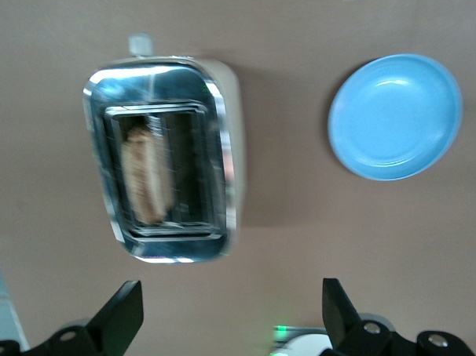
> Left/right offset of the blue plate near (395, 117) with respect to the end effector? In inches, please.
My estimate is 9.3in right.
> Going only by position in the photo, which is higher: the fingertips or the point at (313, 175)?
In the photo, the point at (313, 175) appears higher than the fingertips.
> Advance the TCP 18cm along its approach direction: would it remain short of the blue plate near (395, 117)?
yes
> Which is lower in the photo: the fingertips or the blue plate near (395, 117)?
In the photo, the fingertips appear lower than the blue plate near (395, 117).
